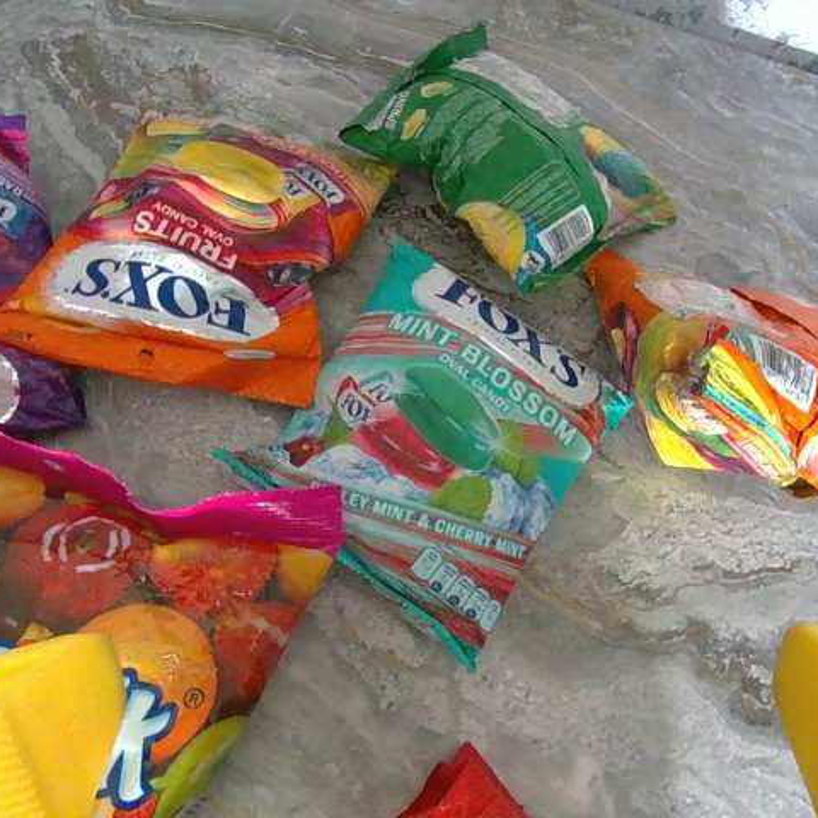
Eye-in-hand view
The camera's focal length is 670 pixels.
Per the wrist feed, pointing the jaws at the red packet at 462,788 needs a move down.
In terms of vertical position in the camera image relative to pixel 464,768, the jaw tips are further up.
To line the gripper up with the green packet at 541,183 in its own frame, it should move 0.045 m to the right and 0.036 m up.
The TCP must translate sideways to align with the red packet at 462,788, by 0.005 m to the right.
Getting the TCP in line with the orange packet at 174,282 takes 0.112 m to the left and 0.003 m up.
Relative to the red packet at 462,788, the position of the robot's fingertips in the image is higher.
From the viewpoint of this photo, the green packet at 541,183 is 0.308 m away.
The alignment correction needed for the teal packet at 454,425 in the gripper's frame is 0.004 m to the right and 0.046 m down.
